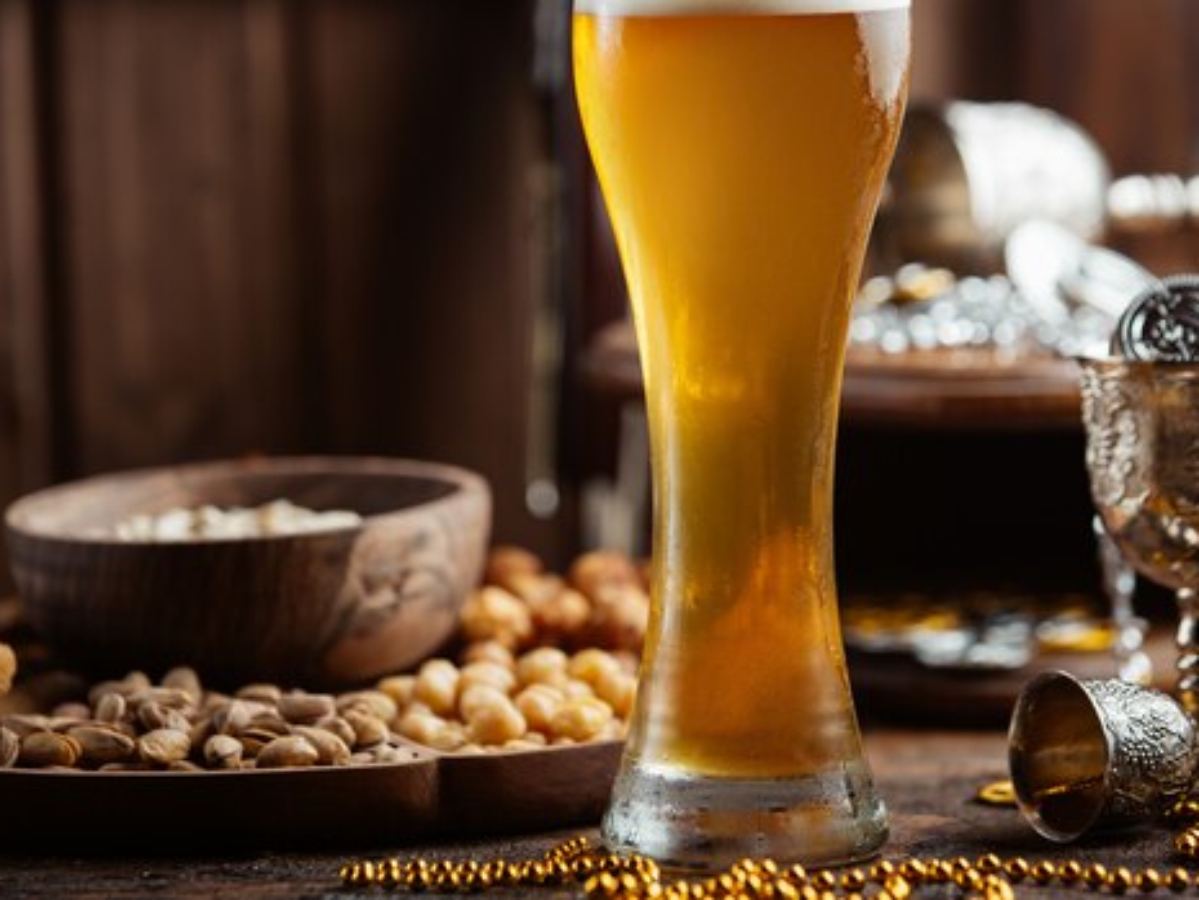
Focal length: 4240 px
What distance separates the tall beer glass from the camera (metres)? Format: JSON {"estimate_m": 1.078}
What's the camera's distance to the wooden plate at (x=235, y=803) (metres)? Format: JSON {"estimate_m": 1.114}
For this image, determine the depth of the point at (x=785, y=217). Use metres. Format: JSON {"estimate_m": 1.069}
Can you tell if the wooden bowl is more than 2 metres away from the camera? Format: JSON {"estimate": false}
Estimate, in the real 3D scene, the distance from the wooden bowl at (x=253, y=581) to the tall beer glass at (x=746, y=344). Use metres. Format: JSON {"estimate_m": 0.183}
